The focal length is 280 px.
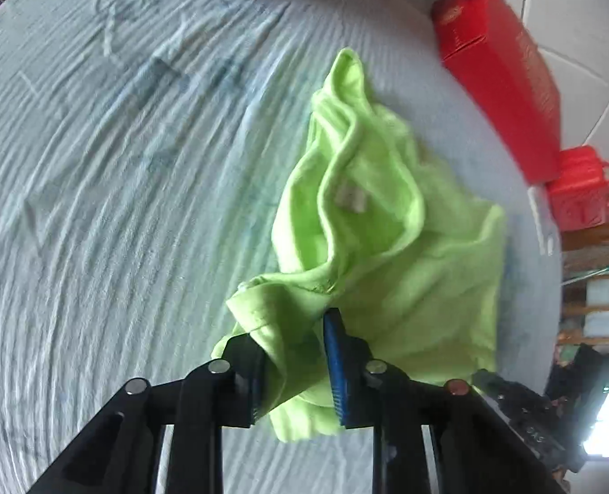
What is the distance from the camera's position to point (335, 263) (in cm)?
13.6

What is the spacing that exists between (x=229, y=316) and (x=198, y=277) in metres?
0.027

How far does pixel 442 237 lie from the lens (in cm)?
21.1

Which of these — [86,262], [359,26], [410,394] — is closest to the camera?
[410,394]

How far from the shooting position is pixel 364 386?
0.074m

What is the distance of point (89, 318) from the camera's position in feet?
0.347

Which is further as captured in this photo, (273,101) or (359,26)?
(359,26)

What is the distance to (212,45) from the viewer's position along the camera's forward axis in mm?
148

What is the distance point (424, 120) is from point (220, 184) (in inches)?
8.97

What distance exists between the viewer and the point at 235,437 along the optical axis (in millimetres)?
134

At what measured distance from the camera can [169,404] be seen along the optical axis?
2.57 inches

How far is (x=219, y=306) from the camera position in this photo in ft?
0.460

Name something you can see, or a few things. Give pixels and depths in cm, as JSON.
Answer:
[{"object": "bed", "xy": [94, 167], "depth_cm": 11.2}]

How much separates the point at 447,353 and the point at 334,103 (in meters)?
0.217

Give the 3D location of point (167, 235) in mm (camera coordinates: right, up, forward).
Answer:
(-71, 6, 130)

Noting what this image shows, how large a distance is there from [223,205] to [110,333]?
0.308 feet

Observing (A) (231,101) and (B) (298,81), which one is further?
(B) (298,81)

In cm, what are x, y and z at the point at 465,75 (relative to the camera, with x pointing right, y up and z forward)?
(24.9, 26.1, 30.8)
